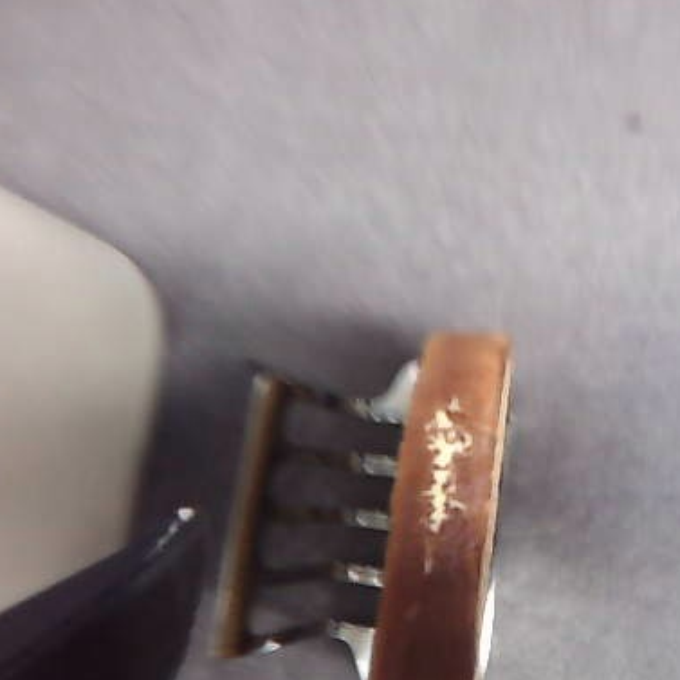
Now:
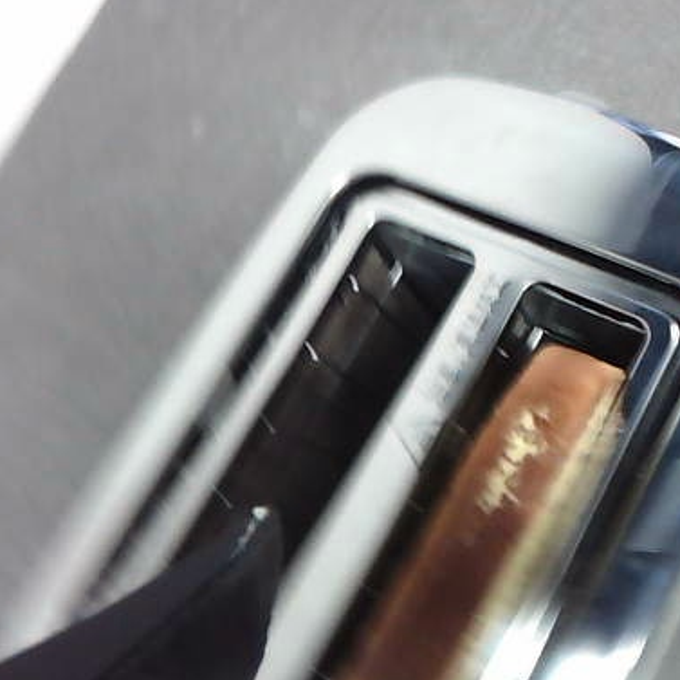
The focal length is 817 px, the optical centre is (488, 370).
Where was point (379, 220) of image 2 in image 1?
out of view
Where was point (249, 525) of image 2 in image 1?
on the gripper
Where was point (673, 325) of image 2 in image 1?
out of view
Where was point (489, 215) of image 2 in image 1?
out of view
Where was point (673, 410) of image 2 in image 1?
out of view
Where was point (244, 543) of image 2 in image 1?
on the gripper
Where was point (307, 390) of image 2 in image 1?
out of view
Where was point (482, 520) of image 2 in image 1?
moved
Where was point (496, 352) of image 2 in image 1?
out of view
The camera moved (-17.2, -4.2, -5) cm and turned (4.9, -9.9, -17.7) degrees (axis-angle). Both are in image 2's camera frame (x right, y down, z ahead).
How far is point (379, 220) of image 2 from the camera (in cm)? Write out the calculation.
Same point in image 1: out of view, so can't triangulate
Depth ≈ 24.9 cm
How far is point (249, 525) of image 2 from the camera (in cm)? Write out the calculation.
Same point in image 1: it moves with the camera, so can't triangulate
Depth ≈ 12.4 cm
